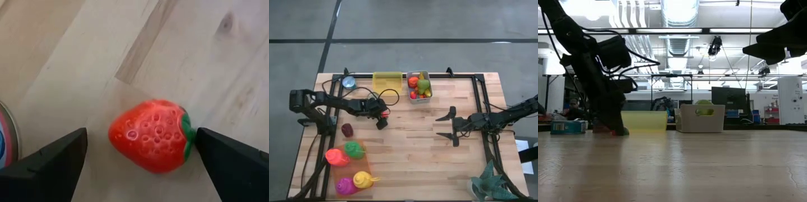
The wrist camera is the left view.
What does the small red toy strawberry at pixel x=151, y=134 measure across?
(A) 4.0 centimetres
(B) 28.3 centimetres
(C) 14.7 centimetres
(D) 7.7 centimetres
A
